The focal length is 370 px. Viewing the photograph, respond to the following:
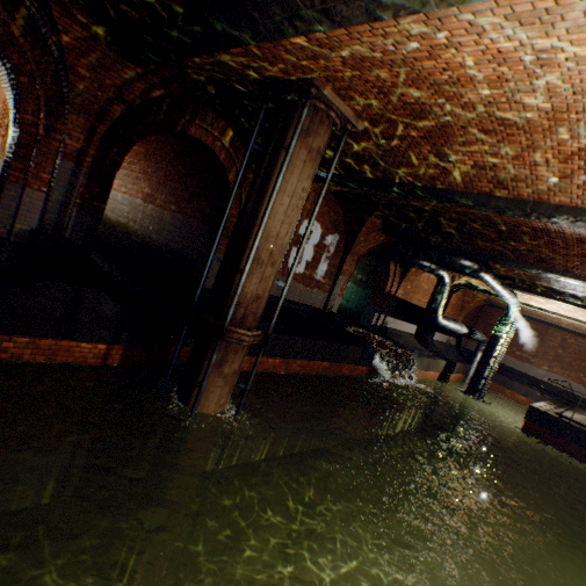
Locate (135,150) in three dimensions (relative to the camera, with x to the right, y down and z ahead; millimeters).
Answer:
(-6682, -6005, 16103)

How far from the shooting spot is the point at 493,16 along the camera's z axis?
327 centimetres

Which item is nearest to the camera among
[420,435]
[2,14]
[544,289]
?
[2,14]

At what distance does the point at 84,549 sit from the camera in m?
7.16

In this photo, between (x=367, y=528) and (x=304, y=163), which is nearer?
(x=304, y=163)

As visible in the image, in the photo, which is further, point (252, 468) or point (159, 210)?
point (159, 210)

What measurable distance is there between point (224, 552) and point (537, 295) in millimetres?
14181

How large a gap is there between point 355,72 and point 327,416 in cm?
1153

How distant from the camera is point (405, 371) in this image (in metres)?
17.5

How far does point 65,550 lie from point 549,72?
1055cm

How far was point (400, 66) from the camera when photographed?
469 cm

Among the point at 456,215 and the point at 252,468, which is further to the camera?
the point at 252,468

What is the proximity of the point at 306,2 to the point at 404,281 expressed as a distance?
16.0 metres

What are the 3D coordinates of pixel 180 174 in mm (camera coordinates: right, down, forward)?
(-4139, -4322, 13936)

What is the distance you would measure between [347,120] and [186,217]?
8.51m

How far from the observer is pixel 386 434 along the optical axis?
59.8 ft

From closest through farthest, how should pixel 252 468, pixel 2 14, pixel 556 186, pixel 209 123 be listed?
pixel 556 186 < pixel 2 14 < pixel 209 123 < pixel 252 468

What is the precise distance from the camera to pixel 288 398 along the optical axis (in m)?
11.7

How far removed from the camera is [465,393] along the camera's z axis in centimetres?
1981

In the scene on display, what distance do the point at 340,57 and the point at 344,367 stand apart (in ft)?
34.2

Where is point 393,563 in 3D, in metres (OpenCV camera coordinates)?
(3.05, 8.18, 10.81)

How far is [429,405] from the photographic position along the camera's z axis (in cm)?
2155

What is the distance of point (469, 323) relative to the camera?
28479 mm
